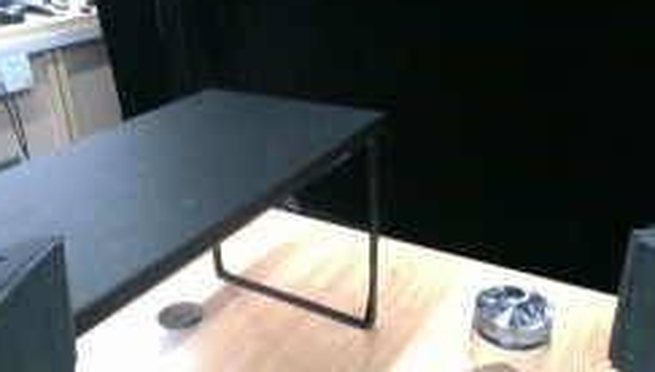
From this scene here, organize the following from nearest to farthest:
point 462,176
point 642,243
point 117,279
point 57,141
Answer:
point 642,243, point 117,279, point 462,176, point 57,141

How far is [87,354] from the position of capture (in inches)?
22.11

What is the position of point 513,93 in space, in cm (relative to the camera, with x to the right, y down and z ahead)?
(36.9, -18.4, 122.6)

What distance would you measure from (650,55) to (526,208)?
37.3cm

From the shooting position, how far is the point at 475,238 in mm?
1381

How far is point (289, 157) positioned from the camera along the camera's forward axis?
40.6cm

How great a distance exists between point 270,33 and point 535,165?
2.305ft

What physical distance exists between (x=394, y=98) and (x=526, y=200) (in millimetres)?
365

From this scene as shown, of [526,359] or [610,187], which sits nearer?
[526,359]

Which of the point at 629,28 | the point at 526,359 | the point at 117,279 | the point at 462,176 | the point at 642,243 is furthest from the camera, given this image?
the point at 462,176

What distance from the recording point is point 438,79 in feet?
4.268

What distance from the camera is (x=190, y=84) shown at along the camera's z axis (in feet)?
5.132

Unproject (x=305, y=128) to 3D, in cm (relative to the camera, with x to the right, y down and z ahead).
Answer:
(-1.8, -4.5, 46.5)

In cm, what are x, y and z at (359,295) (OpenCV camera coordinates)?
(3.4, 12.1, 65.0)

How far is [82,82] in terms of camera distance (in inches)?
68.02

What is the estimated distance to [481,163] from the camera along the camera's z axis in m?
1.312

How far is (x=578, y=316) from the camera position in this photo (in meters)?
0.626

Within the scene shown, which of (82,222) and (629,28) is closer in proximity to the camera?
(82,222)

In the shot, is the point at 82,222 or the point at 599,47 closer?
the point at 82,222

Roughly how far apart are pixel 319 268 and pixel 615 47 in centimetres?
74.0

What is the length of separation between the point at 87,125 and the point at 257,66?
2.036 ft

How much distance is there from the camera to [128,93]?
152.2 cm

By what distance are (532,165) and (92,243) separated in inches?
43.43
